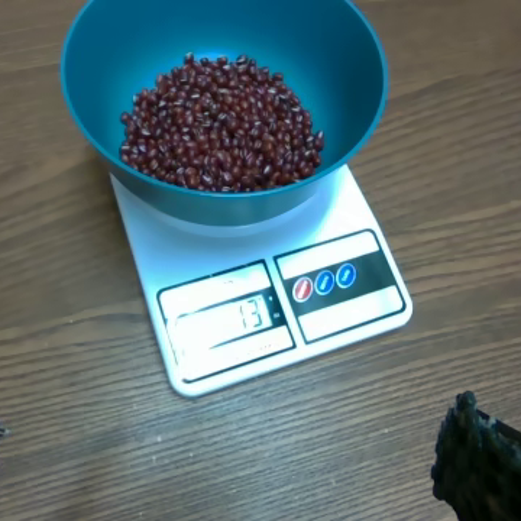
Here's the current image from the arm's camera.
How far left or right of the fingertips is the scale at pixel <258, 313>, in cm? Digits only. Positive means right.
+2.0
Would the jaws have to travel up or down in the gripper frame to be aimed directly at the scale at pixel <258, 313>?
down
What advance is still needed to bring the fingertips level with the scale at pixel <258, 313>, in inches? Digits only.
6.4
